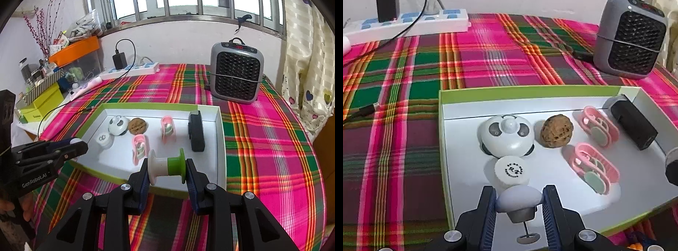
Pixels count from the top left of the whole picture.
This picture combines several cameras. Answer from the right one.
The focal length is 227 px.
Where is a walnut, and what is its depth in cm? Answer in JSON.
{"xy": [556, 130], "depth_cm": 19.1}
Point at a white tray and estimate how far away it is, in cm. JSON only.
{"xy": [637, 197], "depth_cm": 18.2}
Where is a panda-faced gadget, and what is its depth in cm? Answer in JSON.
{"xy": [507, 136], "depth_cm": 18.6}
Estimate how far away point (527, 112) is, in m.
0.233
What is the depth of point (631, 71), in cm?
32.5
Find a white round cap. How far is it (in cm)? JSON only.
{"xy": [513, 170], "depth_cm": 16.1}
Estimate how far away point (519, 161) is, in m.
0.168
